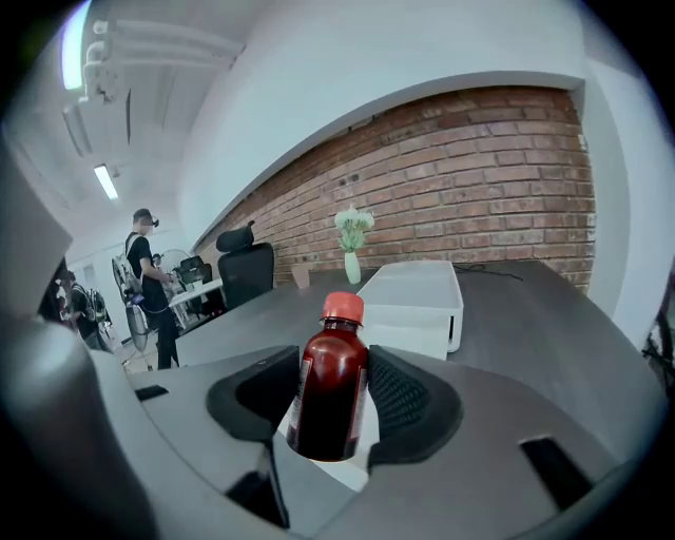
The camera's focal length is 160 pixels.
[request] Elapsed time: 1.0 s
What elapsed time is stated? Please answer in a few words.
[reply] 1.0 s
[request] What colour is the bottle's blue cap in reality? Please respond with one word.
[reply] Red
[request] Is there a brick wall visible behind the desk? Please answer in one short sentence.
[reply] Yes, a brick wall is visible behind the desk.
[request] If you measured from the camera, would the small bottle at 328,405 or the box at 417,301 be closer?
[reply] The small bottle
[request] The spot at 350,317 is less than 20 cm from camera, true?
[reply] Yes
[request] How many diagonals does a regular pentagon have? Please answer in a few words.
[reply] Five diagonals
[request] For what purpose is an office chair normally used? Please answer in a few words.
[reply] Sitting at a desk
